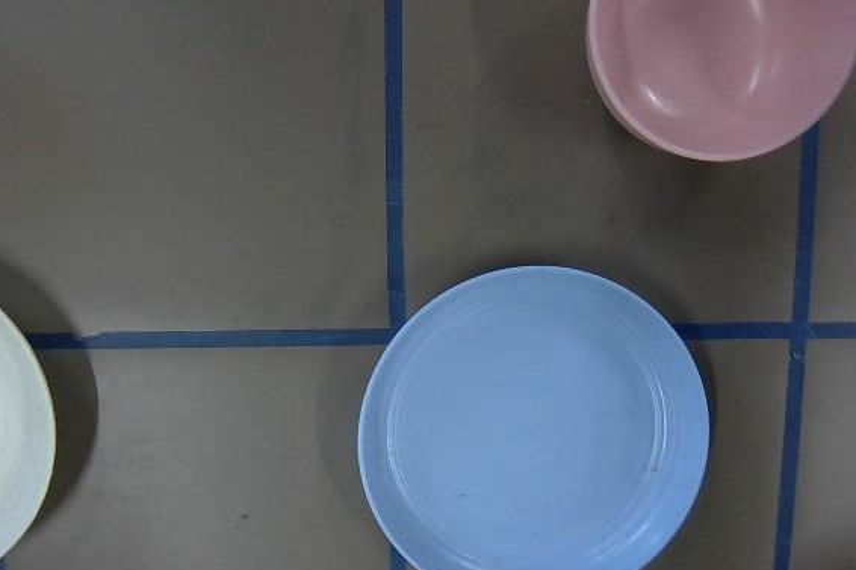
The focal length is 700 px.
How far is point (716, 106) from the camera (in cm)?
39.2
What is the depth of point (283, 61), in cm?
39.5
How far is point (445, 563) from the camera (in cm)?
42.0
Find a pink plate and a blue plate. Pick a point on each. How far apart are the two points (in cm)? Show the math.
Pink plate: pixel (719, 74), depth ≈ 39.1 cm
Blue plate: pixel (533, 434), depth ≈ 42.0 cm
Gap in the image plane ≈ 22.8 cm
Depth gap = 42.0 − 39.1 = 2.9 cm
Total distance = √(gap in the image plane² + depth gap²) = √(22.8² + 2.9²) = 23.0 cm
